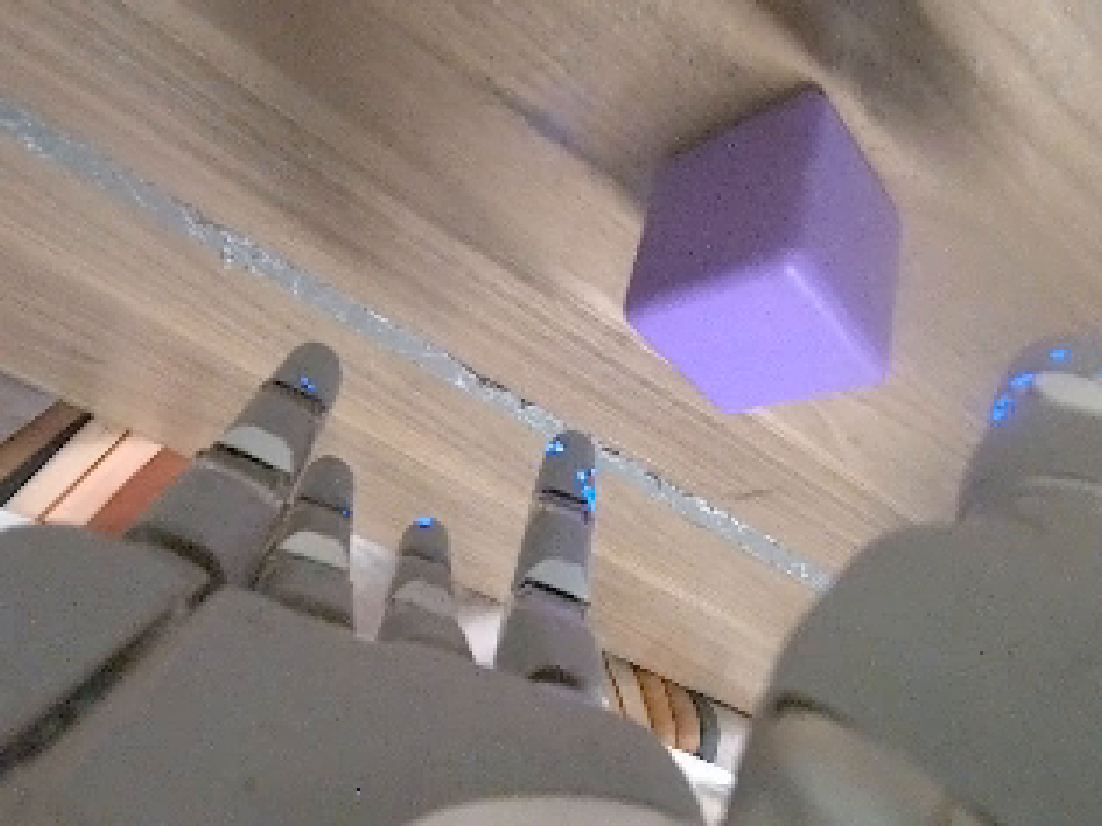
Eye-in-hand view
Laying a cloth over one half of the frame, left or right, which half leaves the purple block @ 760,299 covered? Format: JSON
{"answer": "right"}
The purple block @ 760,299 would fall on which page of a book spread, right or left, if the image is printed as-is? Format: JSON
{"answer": "right"}
